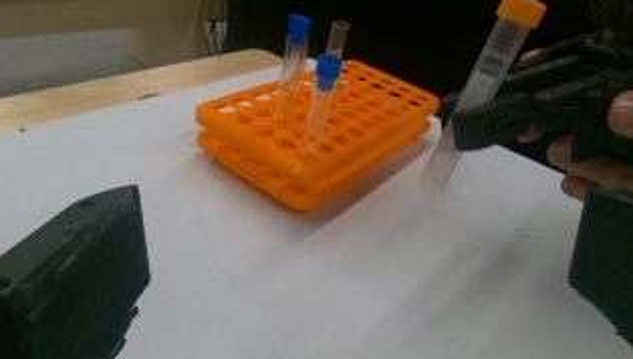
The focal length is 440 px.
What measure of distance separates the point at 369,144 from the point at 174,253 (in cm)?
18.0

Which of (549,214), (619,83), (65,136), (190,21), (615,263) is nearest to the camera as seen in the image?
(615,263)

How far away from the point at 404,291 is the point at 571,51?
0.610 feet

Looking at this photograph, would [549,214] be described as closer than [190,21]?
Yes

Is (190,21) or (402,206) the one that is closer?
(402,206)

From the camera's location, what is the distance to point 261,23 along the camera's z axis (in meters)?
1.468

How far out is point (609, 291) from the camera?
0.082 meters

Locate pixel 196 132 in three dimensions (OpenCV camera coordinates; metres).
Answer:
(-0.115, -0.045, 0.419)

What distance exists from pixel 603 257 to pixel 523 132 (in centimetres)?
17.0

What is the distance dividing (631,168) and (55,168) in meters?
0.397

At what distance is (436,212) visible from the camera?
1.260 feet

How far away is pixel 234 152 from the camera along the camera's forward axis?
363mm

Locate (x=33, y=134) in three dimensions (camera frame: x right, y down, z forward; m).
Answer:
(-0.239, -0.038, 0.366)

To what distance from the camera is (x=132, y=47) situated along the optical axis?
2.149 metres

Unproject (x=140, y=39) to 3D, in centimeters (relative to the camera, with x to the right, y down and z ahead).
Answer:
(-83.7, -66.4, 208.2)

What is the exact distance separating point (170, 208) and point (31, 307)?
276 millimetres

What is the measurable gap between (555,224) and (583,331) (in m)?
0.124

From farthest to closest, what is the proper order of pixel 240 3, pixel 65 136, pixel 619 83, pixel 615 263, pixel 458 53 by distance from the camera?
pixel 240 3 → pixel 458 53 → pixel 65 136 → pixel 619 83 → pixel 615 263

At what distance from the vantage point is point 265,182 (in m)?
0.339

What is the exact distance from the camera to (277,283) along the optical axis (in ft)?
0.931

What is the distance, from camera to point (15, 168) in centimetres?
32.5

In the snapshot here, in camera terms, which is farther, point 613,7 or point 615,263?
point 613,7

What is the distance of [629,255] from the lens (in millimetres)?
79
